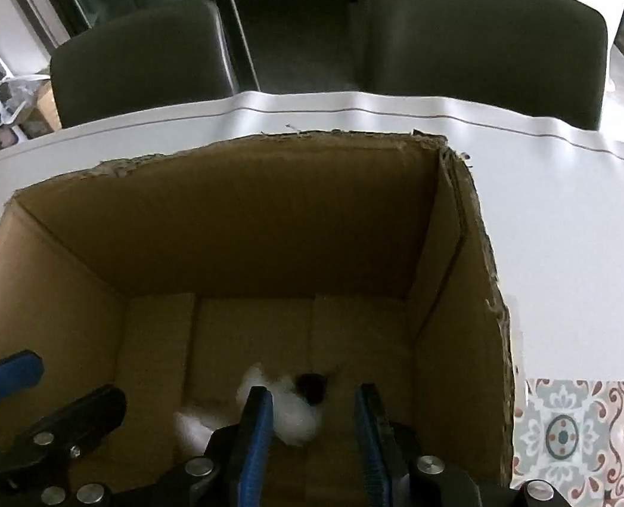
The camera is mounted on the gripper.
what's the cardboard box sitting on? a table with a white cover
Seen from the camera, which is farther off, the surface at (370, 311) or the open cardboard box at (306, 138)? The surface at (370, 311) is deeper.
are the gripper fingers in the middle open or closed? They're open, with a clear gap between them.
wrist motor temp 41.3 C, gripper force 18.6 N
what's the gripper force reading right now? The gripper force reads 18.6 N.
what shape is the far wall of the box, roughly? roughly rectangular
Tell me if the surface at (132, 83) is farther away than the surface at (491, 203). (Y/N) Y
Distance from camera: which is greater, the surface at (271, 185) or the surface at (353, 262)? The surface at (353, 262) is the more distant one.
Is the surface at (317, 216) nearer the camera than the spot at (193, 426) is? (Y/N) Y
